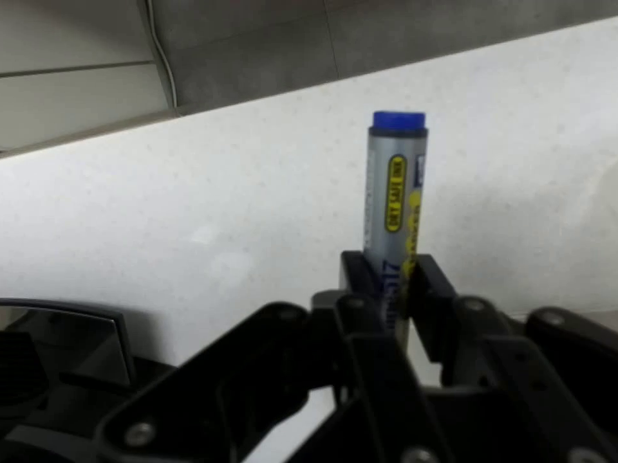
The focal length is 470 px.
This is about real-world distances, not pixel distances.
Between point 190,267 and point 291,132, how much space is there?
0.407 feet

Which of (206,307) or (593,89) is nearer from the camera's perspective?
(593,89)

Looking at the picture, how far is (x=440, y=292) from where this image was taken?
0.139 m

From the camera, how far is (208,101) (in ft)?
3.943

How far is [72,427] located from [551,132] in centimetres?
36.7

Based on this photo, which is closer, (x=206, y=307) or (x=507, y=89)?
(x=507, y=89)

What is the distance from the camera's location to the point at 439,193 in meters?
0.274

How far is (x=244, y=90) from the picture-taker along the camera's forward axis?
1.182 metres

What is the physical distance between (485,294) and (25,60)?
2.547 feet

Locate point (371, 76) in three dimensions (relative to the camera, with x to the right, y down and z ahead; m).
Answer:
(0.034, -0.085, 0.258)

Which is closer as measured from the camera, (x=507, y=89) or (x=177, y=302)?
(x=507, y=89)

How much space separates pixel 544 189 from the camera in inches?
10.24

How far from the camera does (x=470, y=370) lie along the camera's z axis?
0.363 feet

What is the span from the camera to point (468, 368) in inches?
4.41

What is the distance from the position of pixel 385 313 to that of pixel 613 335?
0.064 m

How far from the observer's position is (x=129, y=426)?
83 millimetres

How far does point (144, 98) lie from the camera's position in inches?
41.35

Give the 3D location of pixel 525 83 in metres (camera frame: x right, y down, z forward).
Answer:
(0.111, -0.076, 0.243)

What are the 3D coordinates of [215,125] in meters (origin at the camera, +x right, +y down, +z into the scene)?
(-0.057, -0.065, 0.289)

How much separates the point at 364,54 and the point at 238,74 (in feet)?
1.027

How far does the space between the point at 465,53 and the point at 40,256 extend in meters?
0.328

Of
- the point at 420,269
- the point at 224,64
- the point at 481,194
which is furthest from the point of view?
the point at 224,64

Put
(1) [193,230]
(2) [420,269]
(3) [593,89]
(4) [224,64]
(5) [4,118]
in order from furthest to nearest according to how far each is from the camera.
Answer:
(4) [224,64] → (5) [4,118] → (1) [193,230] → (3) [593,89] → (2) [420,269]
